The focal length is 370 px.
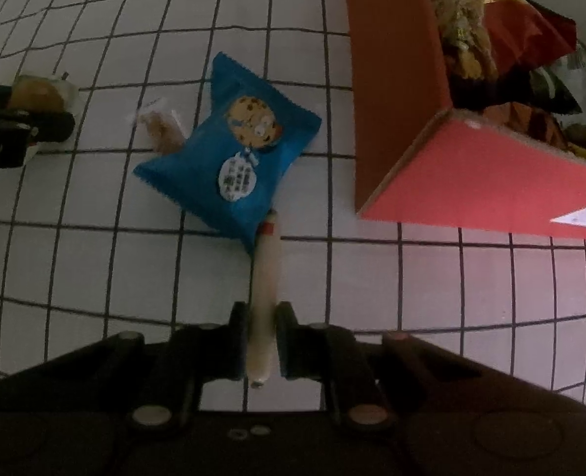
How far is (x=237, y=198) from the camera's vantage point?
0.522ft

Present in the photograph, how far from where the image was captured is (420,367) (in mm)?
74

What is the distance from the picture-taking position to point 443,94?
0.092m

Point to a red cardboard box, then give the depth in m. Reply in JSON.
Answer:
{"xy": [490, 194], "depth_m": 0.133}

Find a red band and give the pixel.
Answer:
(269,228)

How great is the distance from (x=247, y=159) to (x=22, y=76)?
0.155 metres

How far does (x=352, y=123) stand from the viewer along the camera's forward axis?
199 mm

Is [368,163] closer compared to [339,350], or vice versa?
[339,350]

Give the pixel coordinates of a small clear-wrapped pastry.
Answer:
(161, 125)

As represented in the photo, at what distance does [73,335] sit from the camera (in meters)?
0.164

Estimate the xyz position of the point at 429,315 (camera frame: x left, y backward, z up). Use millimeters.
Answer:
(-71, -178, -40)

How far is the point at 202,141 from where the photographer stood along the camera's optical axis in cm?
15.1

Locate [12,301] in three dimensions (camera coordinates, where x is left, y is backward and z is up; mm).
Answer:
(160, -164, -39)

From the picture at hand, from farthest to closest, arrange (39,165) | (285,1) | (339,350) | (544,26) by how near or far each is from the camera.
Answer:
(285,1), (39,165), (544,26), (339,350)

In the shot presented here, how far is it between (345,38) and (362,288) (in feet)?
0.520

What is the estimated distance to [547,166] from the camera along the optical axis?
96 mm

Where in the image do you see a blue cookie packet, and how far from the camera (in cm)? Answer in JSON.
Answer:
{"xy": [234, 155], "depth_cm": 15.4}

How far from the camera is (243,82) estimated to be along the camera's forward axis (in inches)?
6.24

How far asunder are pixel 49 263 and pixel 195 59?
15.0 cm

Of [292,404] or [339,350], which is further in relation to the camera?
[292,404]

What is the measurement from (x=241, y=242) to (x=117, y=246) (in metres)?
0.065
